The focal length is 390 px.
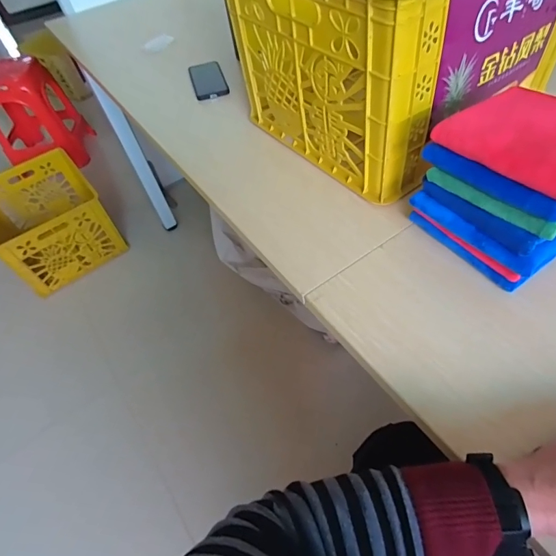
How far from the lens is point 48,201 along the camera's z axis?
1.99 m

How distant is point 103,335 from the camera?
1.82 m

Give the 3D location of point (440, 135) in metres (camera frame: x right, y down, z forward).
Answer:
(0.187, -0.163, 0.437)

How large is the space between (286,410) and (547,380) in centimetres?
113.4

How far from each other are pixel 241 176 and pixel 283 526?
0.56 meters

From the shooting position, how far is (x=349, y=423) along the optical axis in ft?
3.99

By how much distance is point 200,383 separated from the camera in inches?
67.24

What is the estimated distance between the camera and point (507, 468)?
1.039 ft

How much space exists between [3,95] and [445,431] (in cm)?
276.8

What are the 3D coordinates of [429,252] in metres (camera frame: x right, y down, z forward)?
(0.210, -0.035, 0.528)

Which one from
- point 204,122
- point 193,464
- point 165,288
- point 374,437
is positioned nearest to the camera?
point 374,437

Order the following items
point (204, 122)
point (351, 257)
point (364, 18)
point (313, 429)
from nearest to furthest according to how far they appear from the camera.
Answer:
point (364, 18)
point (351, 257)
point (204, 122)
point (313, 429)

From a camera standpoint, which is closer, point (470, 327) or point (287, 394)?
point (470, 327)

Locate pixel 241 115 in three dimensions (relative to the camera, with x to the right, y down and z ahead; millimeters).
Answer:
(-75, -348, 849)

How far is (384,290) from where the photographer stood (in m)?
0.51

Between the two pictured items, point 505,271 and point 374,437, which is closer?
point 505,271

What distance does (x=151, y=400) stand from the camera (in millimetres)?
1759

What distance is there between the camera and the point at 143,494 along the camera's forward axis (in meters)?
1.69

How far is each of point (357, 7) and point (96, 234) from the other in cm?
151.6

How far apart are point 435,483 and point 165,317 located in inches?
64.57

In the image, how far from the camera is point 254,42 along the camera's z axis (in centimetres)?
66.0

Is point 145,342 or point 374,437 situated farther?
point 145,342

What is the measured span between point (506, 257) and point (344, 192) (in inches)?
11.11
